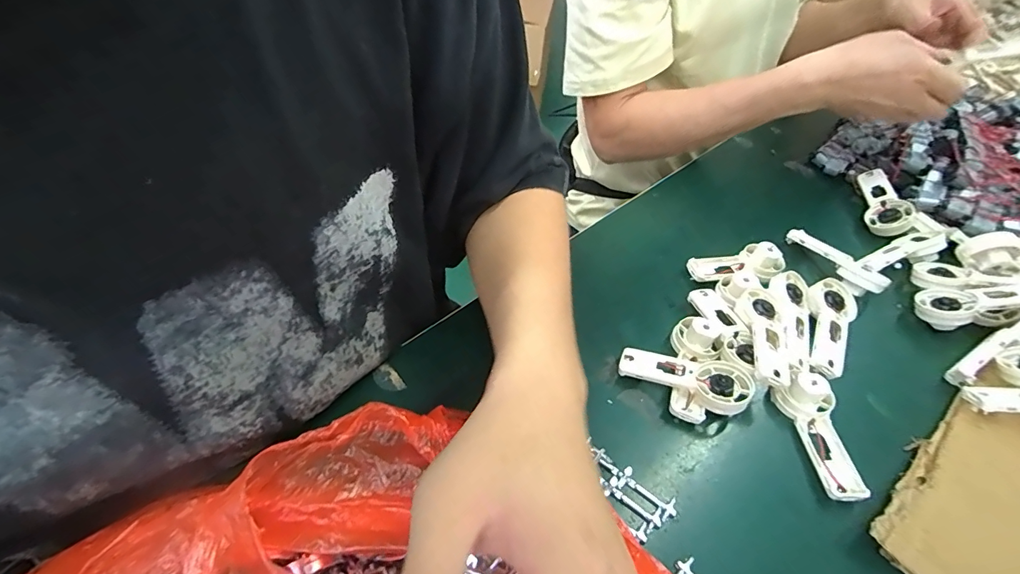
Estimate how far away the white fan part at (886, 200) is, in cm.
48.1
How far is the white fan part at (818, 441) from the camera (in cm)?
31.3
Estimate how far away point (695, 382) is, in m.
0.325
